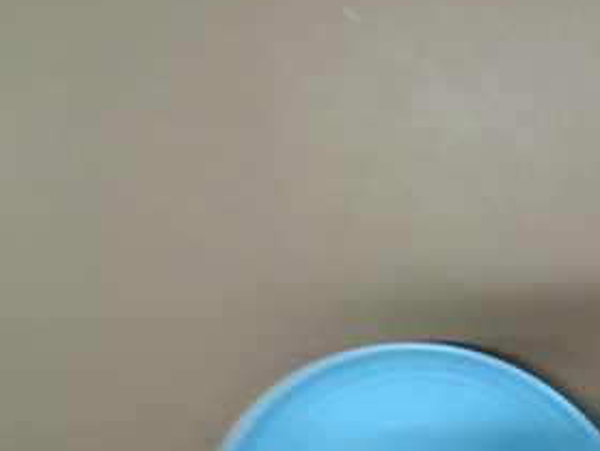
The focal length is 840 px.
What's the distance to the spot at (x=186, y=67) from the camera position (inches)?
I'd say 15.7 inches.
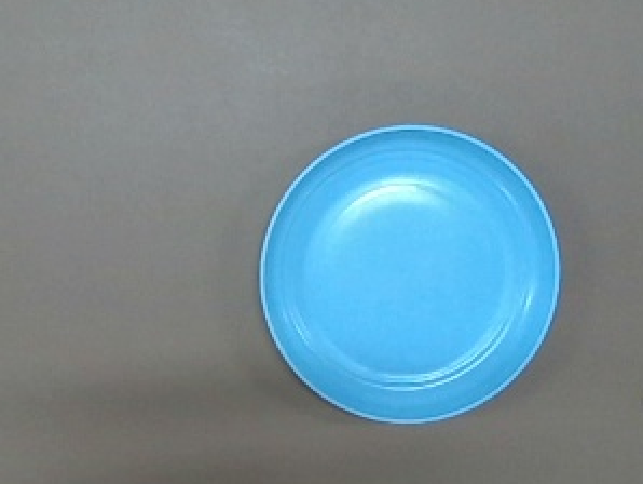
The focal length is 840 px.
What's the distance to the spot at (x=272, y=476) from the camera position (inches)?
I'd say 23.0 inches.
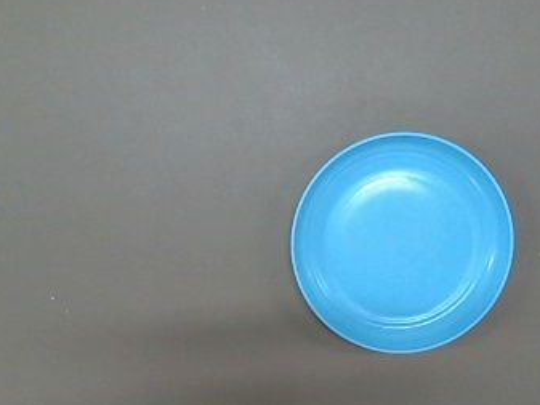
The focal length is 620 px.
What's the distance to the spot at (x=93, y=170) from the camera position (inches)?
I'd say 22.8 inches.
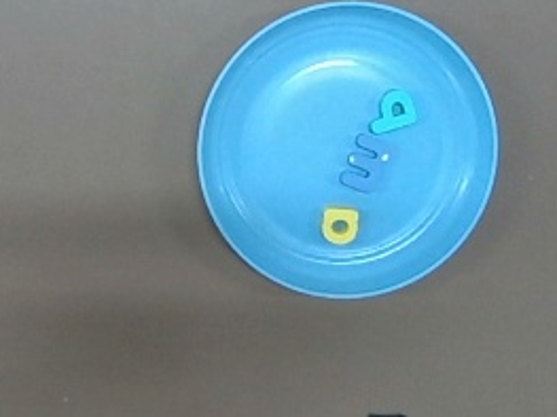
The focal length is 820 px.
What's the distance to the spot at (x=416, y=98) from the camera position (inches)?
I'd say 22.1 inches.
